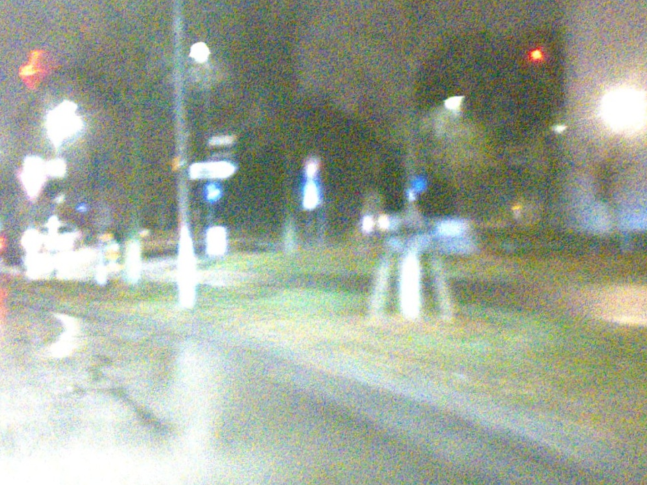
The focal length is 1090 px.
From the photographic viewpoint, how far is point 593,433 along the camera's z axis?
7.36 metres

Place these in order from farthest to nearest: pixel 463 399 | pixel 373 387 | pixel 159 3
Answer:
pixel 159 3 > pixel 373 387 > pixel 463 399

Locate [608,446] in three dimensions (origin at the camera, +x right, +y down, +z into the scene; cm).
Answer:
(177, 122, 701)

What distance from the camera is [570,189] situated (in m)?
55.2

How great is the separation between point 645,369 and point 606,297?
7.17 meters

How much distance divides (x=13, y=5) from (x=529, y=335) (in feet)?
42.1

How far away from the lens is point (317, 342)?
490 inches

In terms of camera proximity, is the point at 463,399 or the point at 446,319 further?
the point at 446,319

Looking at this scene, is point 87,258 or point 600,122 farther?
point 600,122

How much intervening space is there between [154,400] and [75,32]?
1201 centimetres

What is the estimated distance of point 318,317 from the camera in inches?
608

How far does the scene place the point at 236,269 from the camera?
3080 centimetres

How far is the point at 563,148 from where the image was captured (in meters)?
55.4

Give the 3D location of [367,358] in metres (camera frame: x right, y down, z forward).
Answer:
(0.43, 1.11, 11.02)

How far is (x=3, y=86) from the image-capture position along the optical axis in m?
26.5

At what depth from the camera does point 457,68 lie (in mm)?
13751

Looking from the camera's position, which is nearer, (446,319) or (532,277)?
(446,319)

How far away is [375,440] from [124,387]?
130 inches

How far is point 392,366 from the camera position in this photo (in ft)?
34.7

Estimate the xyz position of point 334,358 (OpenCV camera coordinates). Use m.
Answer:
(0.11, 1.16, 11.43)

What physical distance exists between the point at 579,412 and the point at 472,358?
3.44 meters

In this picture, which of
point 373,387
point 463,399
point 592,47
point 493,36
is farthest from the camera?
point 592,47

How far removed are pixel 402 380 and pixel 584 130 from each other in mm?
47038
